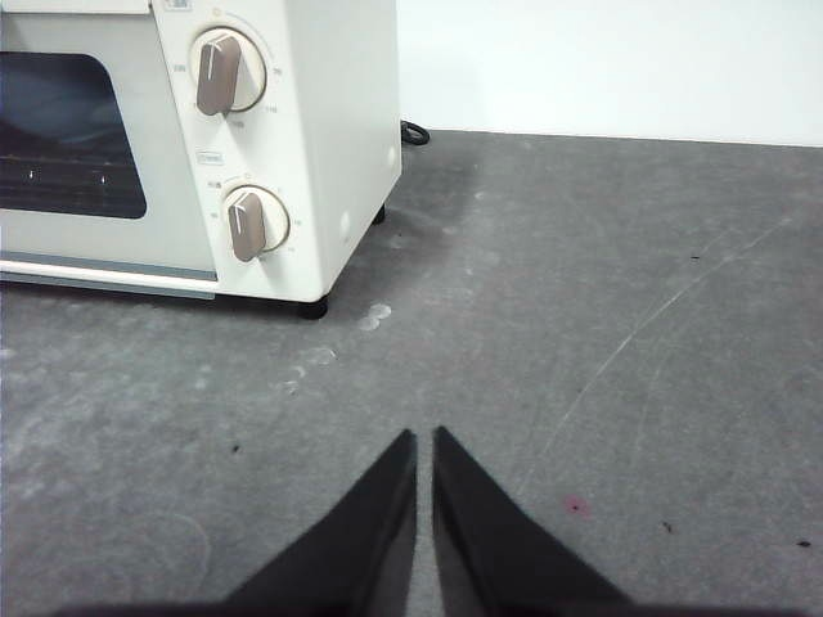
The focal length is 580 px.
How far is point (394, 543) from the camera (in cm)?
8.7
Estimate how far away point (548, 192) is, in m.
0.540
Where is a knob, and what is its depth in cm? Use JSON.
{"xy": [226, 63], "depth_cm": 25.3}
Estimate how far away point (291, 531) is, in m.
0.240
